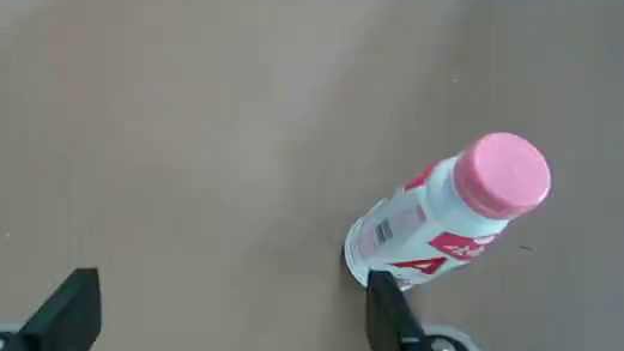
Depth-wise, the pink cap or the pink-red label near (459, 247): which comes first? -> the pink cap
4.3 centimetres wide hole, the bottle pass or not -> nope
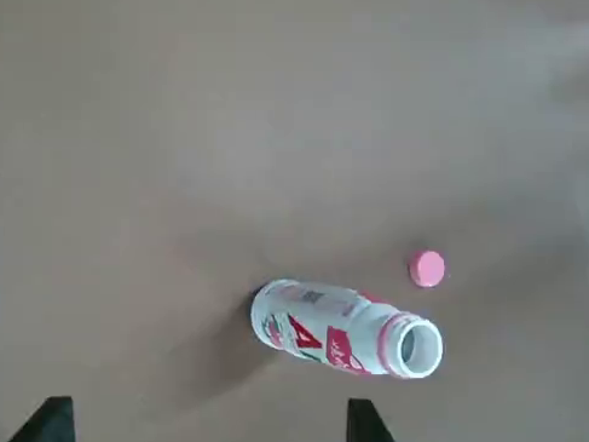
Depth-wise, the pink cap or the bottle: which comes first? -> the bottle
